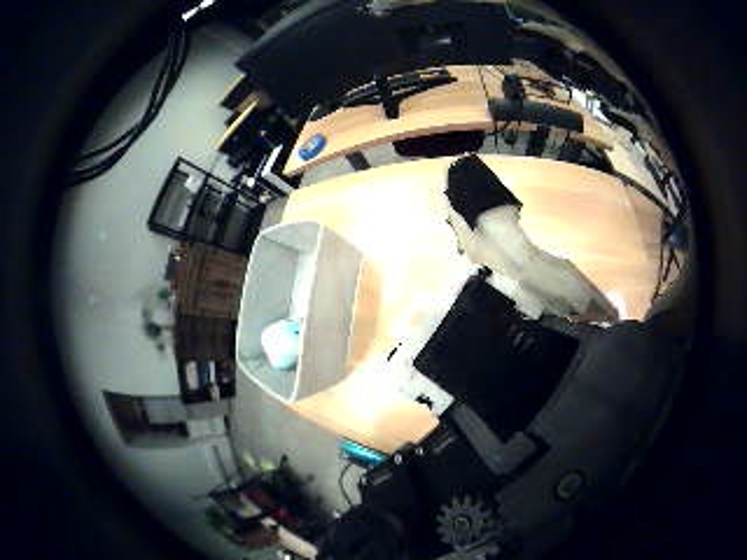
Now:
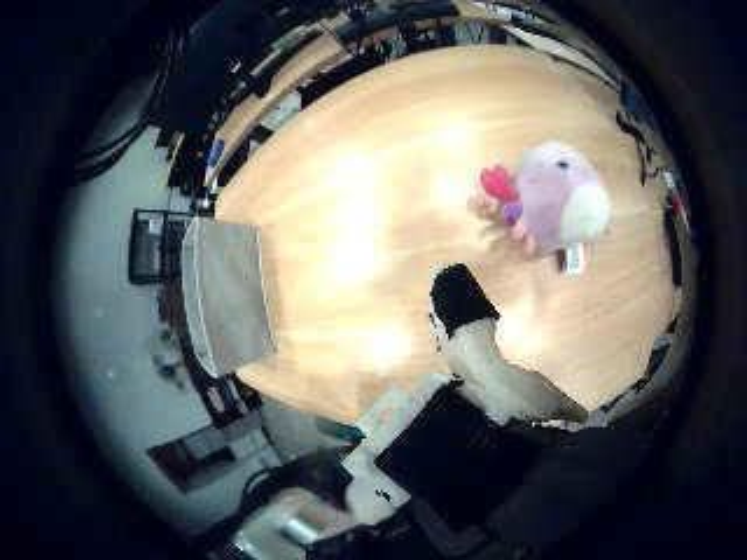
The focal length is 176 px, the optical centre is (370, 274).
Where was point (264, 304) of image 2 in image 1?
[349, 330]
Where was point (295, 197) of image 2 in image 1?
[420, 244]
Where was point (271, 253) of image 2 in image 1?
[375, 285]
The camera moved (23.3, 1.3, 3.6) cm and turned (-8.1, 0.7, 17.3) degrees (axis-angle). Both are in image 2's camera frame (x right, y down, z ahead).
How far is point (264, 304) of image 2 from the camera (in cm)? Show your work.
Same point in image 1: (349, 330)
Lens distortion: too large to triangulate
Depth: about 38.3 cm
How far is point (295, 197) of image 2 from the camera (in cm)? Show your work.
Same point in image 1: (420, 244)
Lens distortion: too large to triangulate
Depth: about 33.7 cm
